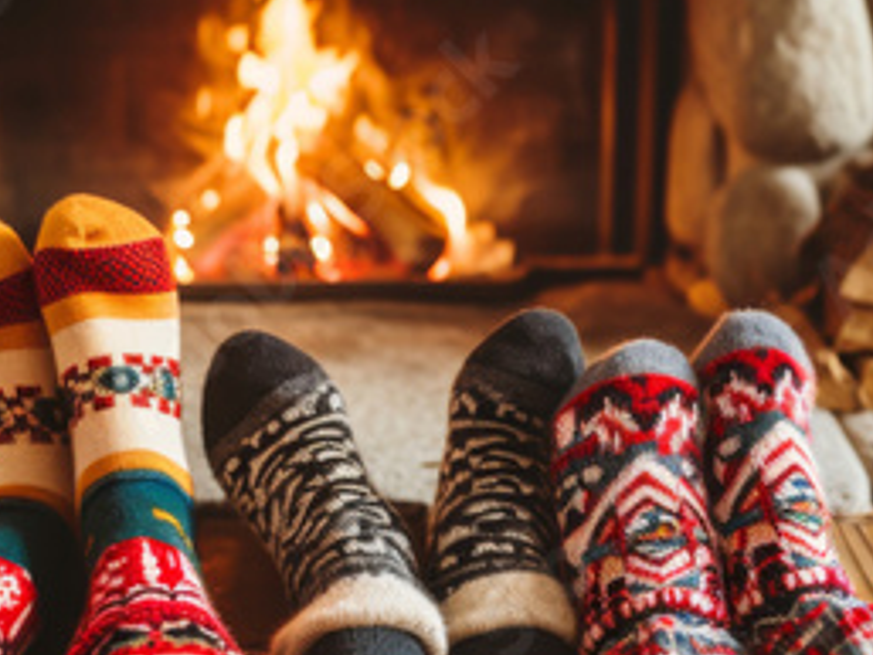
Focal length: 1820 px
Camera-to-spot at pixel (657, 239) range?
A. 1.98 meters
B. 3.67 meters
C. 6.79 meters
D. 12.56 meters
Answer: A
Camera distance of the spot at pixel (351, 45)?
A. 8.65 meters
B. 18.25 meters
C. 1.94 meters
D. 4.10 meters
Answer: C
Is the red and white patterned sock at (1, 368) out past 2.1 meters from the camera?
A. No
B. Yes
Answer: A
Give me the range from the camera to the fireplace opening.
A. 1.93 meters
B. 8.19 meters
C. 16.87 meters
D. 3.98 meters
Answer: A
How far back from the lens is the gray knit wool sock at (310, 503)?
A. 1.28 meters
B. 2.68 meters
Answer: A
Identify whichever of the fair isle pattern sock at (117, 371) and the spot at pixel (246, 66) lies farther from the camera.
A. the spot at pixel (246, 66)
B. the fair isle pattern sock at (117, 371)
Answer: A
